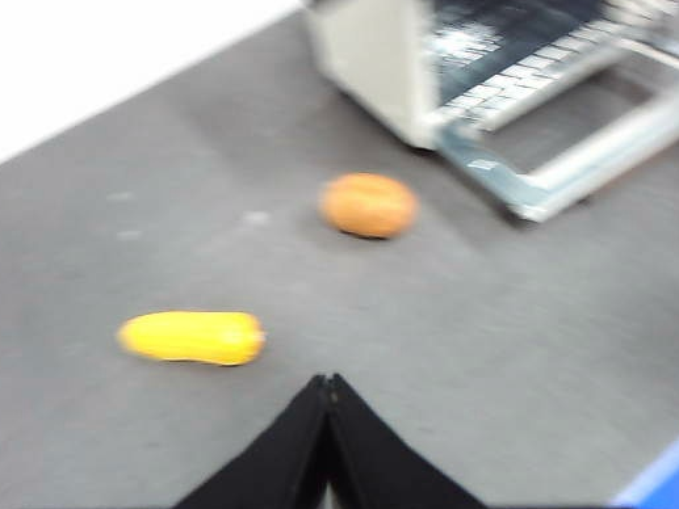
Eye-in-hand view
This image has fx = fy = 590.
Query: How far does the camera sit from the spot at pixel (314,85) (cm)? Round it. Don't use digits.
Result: Eighty centimetres.
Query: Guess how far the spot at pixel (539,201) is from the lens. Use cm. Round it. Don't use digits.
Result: Fifty-four centimetres.
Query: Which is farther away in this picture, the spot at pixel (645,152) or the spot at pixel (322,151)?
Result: The spot at pixel (322,151).
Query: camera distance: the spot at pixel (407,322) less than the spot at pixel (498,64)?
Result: Yes.
